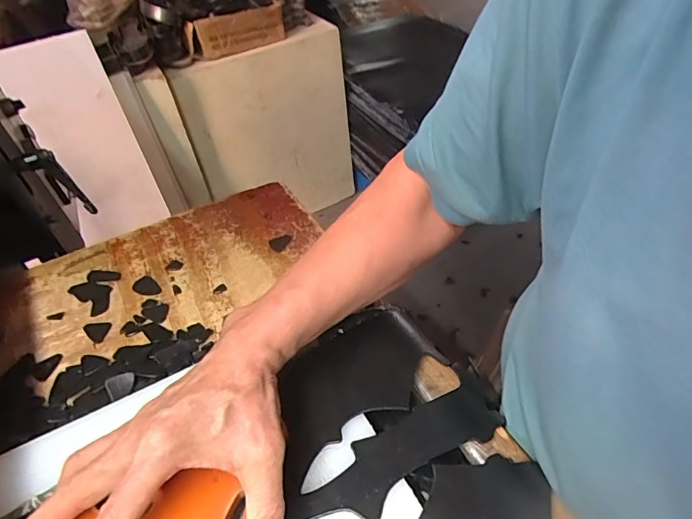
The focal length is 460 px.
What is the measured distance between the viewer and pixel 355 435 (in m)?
0.331

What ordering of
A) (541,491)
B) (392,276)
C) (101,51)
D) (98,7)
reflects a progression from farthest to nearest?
(98,7)
(101,51)
(392,276)
(541,491)

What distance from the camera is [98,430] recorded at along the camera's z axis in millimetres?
360

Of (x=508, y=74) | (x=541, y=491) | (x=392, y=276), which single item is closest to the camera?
(x=508, y=74)

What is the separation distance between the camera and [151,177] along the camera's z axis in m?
1.496

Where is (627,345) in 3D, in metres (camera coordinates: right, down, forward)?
(0.139, 0.042, 0.224)

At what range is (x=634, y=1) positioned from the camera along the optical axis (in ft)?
0.649

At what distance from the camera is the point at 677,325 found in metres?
0.195

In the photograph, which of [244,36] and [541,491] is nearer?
[541,491]

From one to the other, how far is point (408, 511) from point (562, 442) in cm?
10.6

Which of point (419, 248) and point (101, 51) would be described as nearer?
point (419, 248)

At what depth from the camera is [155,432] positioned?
26.5 cm

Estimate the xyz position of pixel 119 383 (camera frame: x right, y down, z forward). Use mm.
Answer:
(-197, 108, 404)

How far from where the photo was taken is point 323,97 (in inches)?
64.40

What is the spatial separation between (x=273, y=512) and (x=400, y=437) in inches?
4.00

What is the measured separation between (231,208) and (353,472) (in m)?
0.371

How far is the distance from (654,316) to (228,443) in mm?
237

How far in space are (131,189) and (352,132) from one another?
0.801m

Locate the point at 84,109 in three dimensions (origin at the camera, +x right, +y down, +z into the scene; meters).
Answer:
(-0.738, -0.425, 1.311)

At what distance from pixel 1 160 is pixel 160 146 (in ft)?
3.026

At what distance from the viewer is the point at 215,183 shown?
1643 millimetres

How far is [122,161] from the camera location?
1.429 meters

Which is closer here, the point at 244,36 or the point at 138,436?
the point at 138,436
